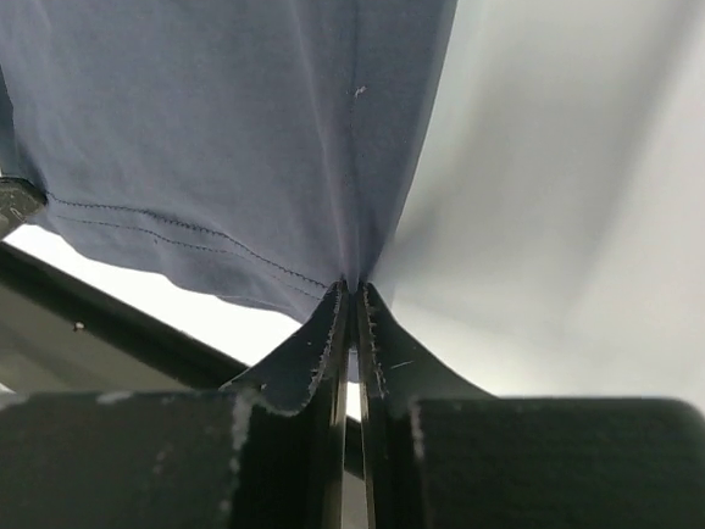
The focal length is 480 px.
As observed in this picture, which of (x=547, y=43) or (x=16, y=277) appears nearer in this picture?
(x=547, y=43)

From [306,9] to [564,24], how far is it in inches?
2.63

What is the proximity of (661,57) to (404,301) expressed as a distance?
0.100 meters

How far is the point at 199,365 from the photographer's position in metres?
0.229

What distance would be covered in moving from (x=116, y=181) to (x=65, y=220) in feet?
0.154

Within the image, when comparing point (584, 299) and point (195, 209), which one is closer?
point (584, 299)

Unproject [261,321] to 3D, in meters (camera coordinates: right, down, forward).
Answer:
(-0.042, 0.025, 0.201)

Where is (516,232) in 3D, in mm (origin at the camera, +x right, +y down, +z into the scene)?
(47, -10, 133)

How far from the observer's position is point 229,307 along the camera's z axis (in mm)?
206

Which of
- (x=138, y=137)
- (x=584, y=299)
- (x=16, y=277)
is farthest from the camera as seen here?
(x=16, y=277)

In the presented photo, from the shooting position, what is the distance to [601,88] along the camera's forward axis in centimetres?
10.9

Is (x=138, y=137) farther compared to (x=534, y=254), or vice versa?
(x=138, y=137)

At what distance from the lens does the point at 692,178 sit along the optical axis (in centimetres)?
10.8

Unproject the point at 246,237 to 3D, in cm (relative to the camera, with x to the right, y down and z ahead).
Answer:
(-4.1, -1.1, 16.8)

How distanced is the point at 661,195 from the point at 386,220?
0.075 m

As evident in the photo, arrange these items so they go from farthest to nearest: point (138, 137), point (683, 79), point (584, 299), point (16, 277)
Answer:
point (16, 277)
point (138, 137)
point (584, 299)
point (683, 79)

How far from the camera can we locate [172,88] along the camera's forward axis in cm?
15.4

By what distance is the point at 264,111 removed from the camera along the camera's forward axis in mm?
143

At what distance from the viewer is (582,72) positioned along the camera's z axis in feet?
0.359

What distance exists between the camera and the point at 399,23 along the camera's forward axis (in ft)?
0.384

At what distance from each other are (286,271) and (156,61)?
3.34 inches

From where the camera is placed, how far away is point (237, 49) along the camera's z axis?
5.40 inches

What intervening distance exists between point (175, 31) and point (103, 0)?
0.032 metres
